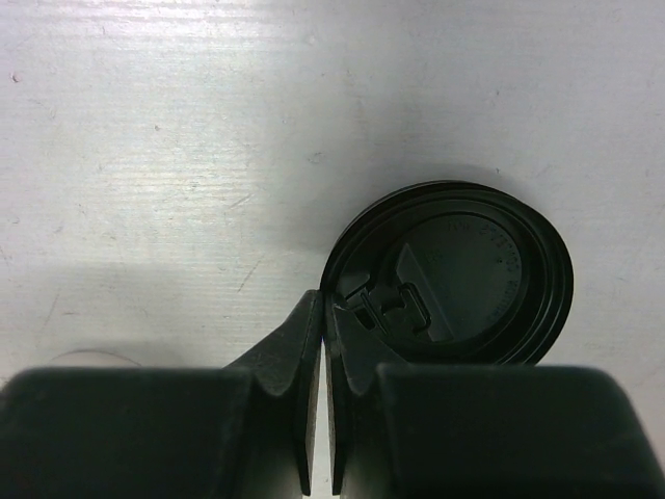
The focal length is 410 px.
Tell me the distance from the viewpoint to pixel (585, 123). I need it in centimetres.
That's 14.4 cm.
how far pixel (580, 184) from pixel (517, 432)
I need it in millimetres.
Best guess: 156 mm.
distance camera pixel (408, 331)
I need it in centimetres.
It's about 16.1 cm away.
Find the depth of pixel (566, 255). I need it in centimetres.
About 14.8 cm.
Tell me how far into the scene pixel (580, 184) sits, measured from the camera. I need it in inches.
Roughly 6.2 in.
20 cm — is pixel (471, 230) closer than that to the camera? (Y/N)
Y
